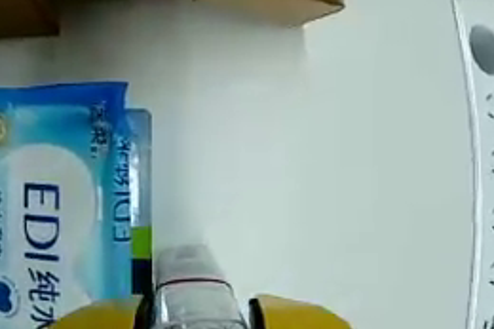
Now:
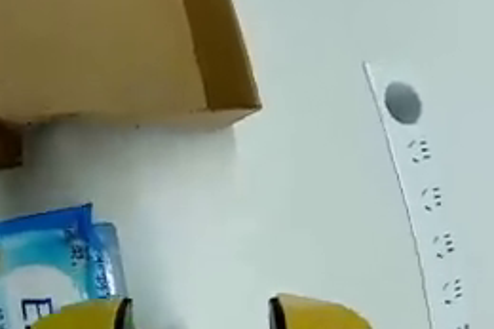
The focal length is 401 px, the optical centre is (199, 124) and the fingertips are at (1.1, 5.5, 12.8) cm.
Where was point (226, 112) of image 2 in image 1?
[302, 1]
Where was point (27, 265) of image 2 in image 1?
[39, 143]
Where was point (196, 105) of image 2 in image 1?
out of view
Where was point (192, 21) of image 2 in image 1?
out of view
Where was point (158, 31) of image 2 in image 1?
out of view
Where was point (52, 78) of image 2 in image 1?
out of view
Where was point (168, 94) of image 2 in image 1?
out of view
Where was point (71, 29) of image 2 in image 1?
out of view
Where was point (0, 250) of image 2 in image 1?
[11, 121]
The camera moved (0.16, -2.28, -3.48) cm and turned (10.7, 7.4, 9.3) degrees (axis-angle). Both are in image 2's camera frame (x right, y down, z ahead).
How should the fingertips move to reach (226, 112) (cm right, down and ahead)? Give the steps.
Match in image 1: (302, 1)
Lens distortion: too large to triangulate
Depth by eye ~ 23.1 cm
Right of the camera = (x - centre x) * depth / focal length = (226 - 199) * 23.1 / 401 = 1.6 cm
Down from the camera = (y - centre y) * depth / focal length = (112 - 124) * 23.1 / 401 = -0.7 cm
Offset = (right, down, depth) - fingertips = (1.6, -0.7, 23.1) - (1.1, 5.5, 12.8) = (0.5, -6.2, 10.3) cm
Between the fingers? no
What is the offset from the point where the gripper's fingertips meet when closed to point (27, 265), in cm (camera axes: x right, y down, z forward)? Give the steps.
Match in image 1: (39, 143)
Lens distortion: too large to triangulate
Depth by eye ~ 19.3 cm
Right of the camera ~ -9.3 cm
Down from the camera ~ 7.6 cm
Offset = (right, down, depth) - fingertips = (-9.3, 7.6, 19.3) - (1.1, 5.5, 12.8) = (-10.4, 2.1, 6.5) cm
Between the fingers? no
